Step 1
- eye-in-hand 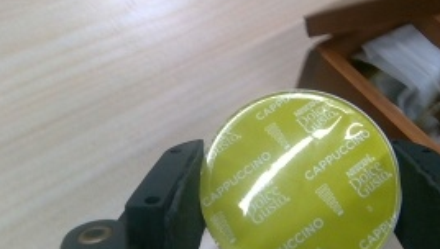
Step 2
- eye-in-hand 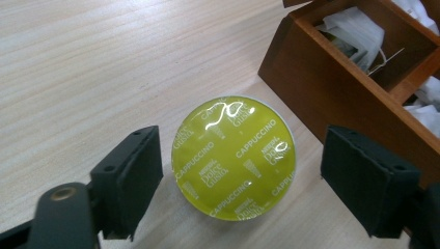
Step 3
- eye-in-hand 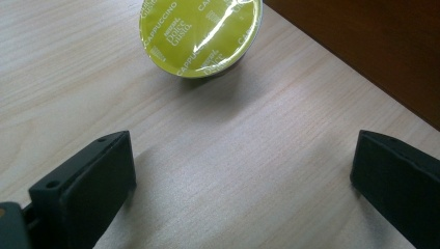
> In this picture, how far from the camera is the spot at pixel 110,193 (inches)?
2.7 in
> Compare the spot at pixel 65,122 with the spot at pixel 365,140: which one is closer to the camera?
the spot at pixel 365,140
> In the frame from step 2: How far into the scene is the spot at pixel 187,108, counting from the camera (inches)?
5.6 in
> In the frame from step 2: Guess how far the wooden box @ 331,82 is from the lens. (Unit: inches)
4.6 in
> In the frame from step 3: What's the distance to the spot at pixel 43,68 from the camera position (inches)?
5.0 in
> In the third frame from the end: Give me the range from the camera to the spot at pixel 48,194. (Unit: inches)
6.4 in
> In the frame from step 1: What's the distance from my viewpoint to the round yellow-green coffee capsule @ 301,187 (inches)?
3.1 in
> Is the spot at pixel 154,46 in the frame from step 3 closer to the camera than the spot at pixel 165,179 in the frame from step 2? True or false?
true
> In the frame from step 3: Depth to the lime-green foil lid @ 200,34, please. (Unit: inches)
3.6 in
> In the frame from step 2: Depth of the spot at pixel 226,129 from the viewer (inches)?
3.9 in
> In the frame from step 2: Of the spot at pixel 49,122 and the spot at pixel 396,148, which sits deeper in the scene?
the spot at pixel 49,122
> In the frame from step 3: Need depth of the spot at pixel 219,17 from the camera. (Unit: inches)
3.6 in
